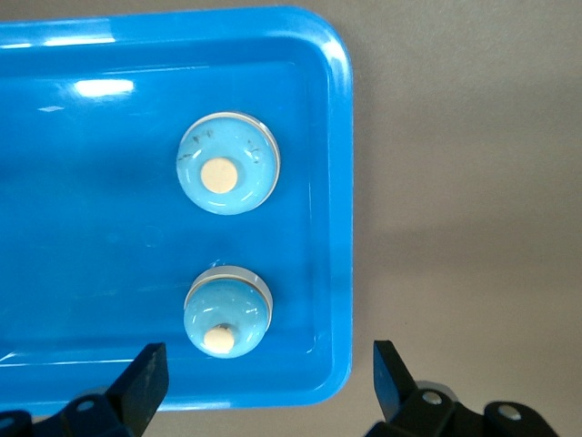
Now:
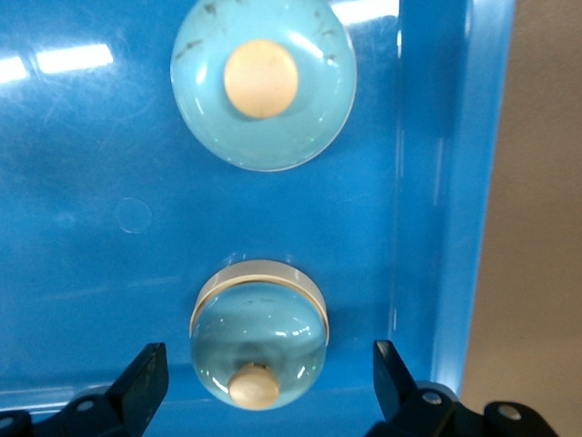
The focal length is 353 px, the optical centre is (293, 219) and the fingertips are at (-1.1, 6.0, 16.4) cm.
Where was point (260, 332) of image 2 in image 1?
[224, 308]
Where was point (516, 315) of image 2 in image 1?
[399, 308]
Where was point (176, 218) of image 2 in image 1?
[178, 238]
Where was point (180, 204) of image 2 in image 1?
[181, 230]
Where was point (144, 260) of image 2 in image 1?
[158, 265]
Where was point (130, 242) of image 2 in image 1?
[150, 253]
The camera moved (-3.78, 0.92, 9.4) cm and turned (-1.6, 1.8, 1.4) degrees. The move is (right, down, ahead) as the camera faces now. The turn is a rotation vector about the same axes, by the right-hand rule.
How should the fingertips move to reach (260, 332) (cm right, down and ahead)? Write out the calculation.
Match in image 1: (224, 308)
Lens distortion: small
With the camera's turn undone = (224, 308) rotated by (1.6, -1.8, -1.4) degrees = (215, 300)
Shift in x = 215 − 260 = -45 px
Pixels from centre = 215 − 293 = -78 px
Depth = (focal length × move right − pixels from centre × move ahead) / shift = (353 × (-3.78) − (-78) × 9.4) / (-45) = (-1334.34 − (-733.2)) / (-45) = -601.14 / (-45) = 13.4 cm
Right of the camera = (x − centre x) × depth / focal length = (260 − 293) × 13.4 / 353 = -1.3 cm
Down from the camera = (y − centre y) × depth / focal length = (332 − 219) × 13.4 / 353 = 4.3 cm
Offset = (right, down, depth) − fingertips = (-1.3, 4.3, 13.4) − (-1.1, 6.0, 16.4) = (-0.2, -1.7, -3.0) cm
Is that point where the fingertips would close? no
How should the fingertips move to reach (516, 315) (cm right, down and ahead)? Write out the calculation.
Match in image 1: (399, 308)
Lens distortion: small
With the camera's turn undone = (399, 308) rotated by (1.6, -1.8, -1.4) degrees = (388, 294)
Shift in x = 388 − 516 = -128 px
Pixels from centre = 388 − 293 = 95 px
Depth = (focal length × move right − pixels from centre × move ahead) / shift = (353 × (-3.78) − 95 × 9.4) / (-128) = (-1334.34 − 893) / (-128) = -2227.34 / (-128) = 17.4 cm
Right of the camera ≈ 11.2 cm
Down from the camera ≈ 4.7 cm
Offset = (right, down, depth) − fingertips = (11.2, 4.7, 17.4) − (-1.1, 6.0, 16.4) = (12.3, -1.3, 1.0) cm
Is that point where the fingertips would close? no
